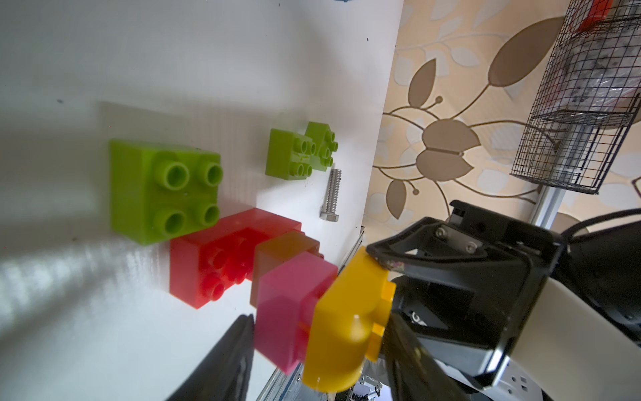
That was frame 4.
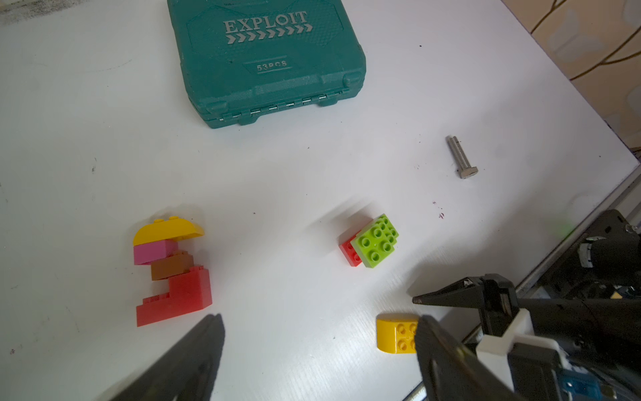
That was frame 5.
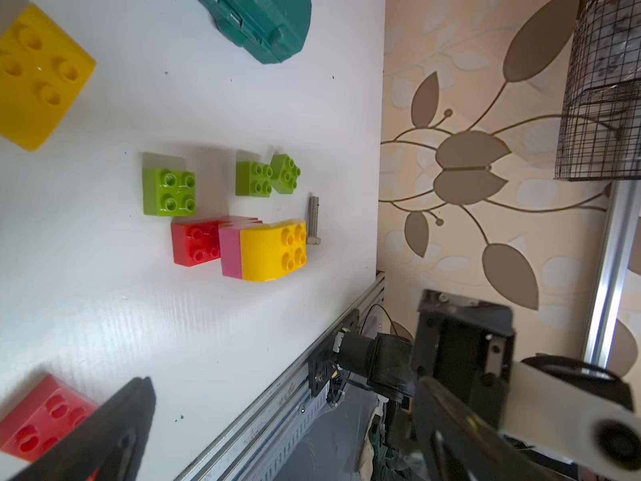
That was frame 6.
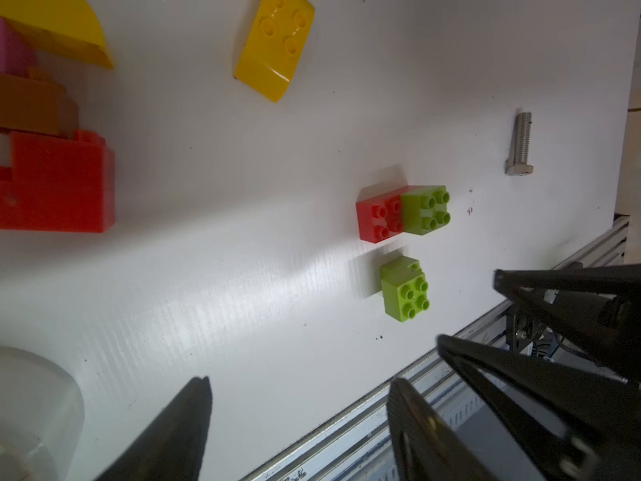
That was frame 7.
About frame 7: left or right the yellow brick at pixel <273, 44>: left
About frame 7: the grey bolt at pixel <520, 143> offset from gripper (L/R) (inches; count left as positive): -9.7
